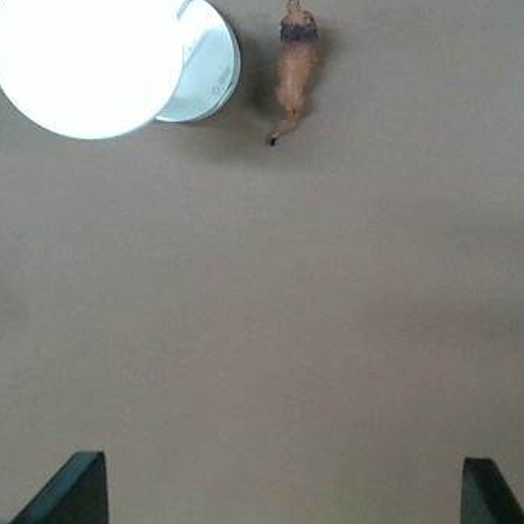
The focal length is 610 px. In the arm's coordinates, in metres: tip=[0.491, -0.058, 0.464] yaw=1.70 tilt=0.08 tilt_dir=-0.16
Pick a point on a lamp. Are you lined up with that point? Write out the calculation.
Lamp: at (102, 53)
Going straight down, the gripper lands at: (323, 248)
Error right in the picture ≈ -0.130 m
Error up in the picture ≈ 0.158 m
Picture right, in the arm's axes = (cos(yaw), sin(yaw)) = (cos(1.70), sin(1.70)) = (-0.129, 0.992)
Picture up, in the arm's axes = (-sin(yaw), cos(yaw)) = (-0.992, -0.129)
Move = error right × picture right + error up × picture up = -0.130 × (-0.129, 0.992) + 0.158 × (-0.992, -0.129) = (-0.140, -0.149) m
Target = tip + move = (0.491, -0.058) + (-0.140, -0.149) = (0.351, -0.207) m
Distance to move = √((-0.140)² + (-0.149)²) = 0.204 m
Lined up (within 0.02 m)? 0.204 ≥ 0.02, so no
